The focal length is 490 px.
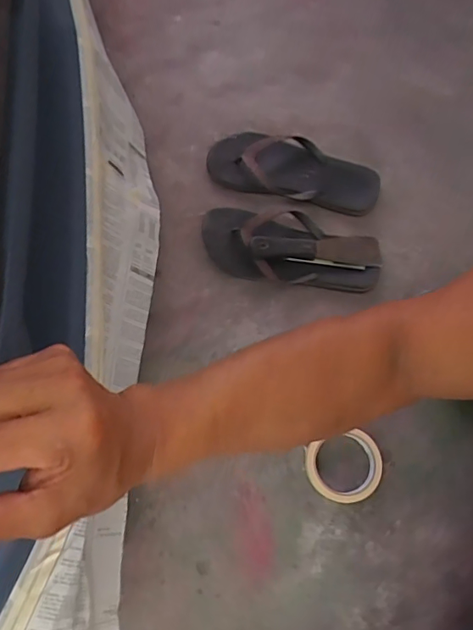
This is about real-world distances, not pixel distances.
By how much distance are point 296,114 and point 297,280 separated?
296 millimetres

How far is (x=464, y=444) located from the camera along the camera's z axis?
0.653m

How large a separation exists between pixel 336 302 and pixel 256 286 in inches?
4.76

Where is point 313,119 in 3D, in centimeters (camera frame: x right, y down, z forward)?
(12.9, -32.9, 82.2)

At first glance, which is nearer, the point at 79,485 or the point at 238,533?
the point at 79,485

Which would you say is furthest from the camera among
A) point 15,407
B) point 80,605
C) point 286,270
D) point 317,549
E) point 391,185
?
point 391,185

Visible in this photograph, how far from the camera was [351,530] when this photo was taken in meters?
0.640

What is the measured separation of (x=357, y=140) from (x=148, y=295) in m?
0.451

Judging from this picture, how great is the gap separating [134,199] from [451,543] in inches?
24.41

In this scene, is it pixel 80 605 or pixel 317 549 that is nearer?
pixel 80 605

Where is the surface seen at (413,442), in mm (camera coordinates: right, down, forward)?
(239, 173, 661)

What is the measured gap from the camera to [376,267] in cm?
73.4

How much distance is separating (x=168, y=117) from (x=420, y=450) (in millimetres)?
646

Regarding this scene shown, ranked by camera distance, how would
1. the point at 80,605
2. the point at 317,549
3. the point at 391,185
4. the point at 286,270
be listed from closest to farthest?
the point at 80,605
the point at 317,549
the point at 286,270
the point at 391,185

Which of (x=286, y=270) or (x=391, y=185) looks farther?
(x=391, y=185)

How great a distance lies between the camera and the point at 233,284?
2.401 feet

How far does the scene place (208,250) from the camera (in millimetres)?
726

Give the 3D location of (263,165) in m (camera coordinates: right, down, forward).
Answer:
(0.042, -0.233, 0.761)

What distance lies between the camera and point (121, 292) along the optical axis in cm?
62.2

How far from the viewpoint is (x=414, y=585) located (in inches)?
24.40

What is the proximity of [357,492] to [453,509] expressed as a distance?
0.131 m

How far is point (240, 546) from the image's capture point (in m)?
0.636

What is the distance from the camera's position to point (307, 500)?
65.8cm
